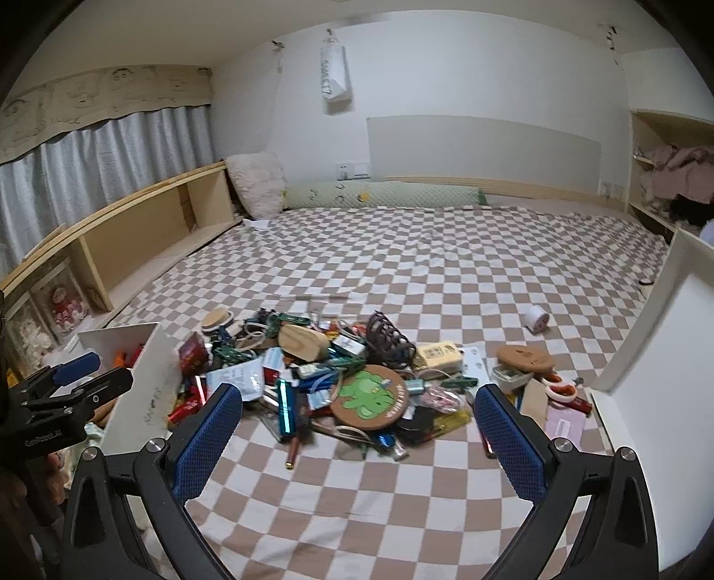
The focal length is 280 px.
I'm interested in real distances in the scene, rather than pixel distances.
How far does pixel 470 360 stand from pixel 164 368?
48.3 centimetres

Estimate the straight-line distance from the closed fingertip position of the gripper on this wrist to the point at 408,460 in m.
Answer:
0.213

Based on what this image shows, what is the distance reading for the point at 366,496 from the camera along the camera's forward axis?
0.246 metres

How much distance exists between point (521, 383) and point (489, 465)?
0.414 feet

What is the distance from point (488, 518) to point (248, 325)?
0.459 m

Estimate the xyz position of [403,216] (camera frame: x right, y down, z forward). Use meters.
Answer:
(0.164, -0.341, 0.986)

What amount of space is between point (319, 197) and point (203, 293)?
0.728 metres

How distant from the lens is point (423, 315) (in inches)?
19.95

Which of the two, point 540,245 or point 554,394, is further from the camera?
point 540,245

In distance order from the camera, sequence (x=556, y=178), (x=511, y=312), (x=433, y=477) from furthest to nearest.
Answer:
(x=556, y=178), (x=511, y=312), (x=433, y=477)

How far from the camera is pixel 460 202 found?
1.030 meters

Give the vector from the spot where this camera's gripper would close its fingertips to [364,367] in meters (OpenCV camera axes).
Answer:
(0.006, 0.043, 0.234)

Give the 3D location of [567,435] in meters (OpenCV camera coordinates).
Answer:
(0.263, 0.162, 0.247)

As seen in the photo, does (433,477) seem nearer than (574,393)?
Yes

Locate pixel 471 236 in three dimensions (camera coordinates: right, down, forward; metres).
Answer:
(0.342, -0.218, 0.781)

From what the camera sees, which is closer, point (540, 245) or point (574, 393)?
point (574, 393)

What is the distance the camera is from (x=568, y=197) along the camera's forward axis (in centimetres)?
96.9

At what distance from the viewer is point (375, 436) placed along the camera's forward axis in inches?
11.70

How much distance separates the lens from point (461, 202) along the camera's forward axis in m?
1.036

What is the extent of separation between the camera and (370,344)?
375 millimetres

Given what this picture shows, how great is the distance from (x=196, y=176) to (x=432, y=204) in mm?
953

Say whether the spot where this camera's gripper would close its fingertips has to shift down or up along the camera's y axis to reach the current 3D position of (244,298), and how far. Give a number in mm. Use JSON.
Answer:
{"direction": "up", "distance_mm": 60}

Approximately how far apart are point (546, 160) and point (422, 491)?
1361 millimetres

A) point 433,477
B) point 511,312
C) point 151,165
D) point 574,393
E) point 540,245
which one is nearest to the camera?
point 433,477

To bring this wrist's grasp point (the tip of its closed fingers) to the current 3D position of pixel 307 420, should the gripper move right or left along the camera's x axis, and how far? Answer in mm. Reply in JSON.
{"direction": "left", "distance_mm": 64}

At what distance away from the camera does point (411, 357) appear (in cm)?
37.3

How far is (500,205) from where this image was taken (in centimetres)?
102.4
